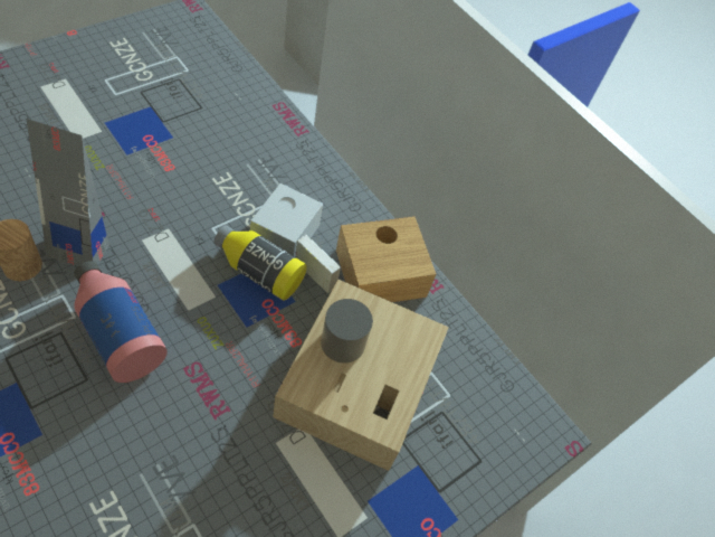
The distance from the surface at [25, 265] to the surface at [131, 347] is 0.201 metres.
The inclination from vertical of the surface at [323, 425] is 0 deg.
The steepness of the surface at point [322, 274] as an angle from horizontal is 90 deg.
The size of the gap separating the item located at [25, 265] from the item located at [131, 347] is 0.058 metres.
